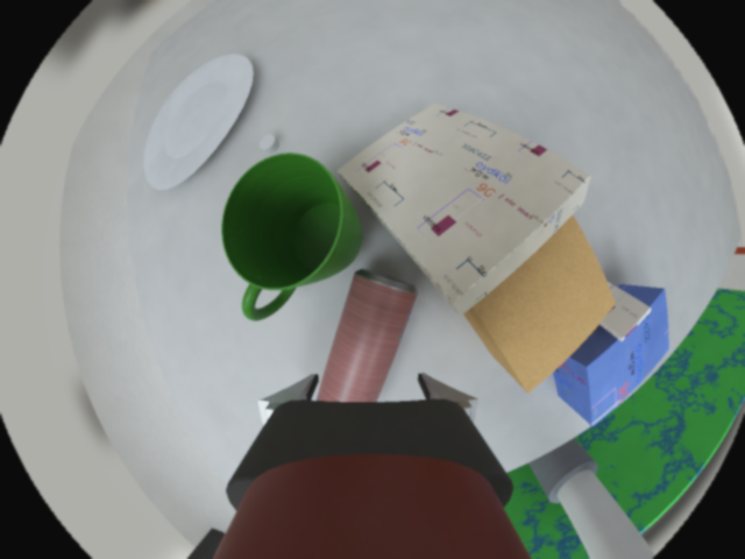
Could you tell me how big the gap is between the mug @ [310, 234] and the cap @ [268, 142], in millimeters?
85
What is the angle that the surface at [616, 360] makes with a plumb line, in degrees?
90
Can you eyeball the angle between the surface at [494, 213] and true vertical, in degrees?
56
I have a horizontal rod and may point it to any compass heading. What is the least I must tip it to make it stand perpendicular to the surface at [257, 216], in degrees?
2
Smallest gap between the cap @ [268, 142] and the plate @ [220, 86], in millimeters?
57
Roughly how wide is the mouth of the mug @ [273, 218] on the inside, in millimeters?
78
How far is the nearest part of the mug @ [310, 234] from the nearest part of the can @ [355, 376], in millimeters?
8
